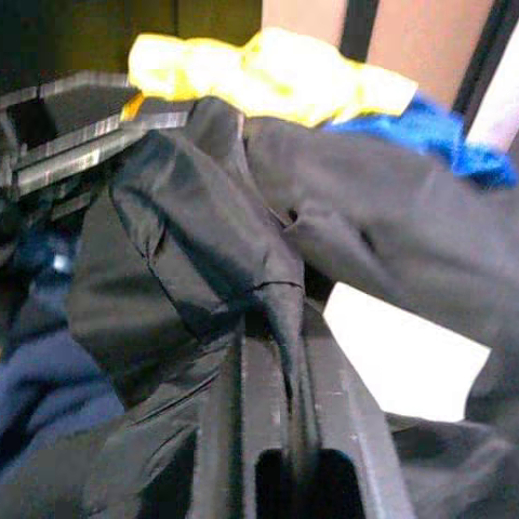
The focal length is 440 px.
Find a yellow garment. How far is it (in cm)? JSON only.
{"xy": [289, 76], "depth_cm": 31.9}
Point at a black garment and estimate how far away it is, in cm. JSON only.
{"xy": [200, 238], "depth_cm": 12.0}
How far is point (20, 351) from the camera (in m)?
0.159
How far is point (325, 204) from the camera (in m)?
0.173
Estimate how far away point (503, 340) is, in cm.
15.2
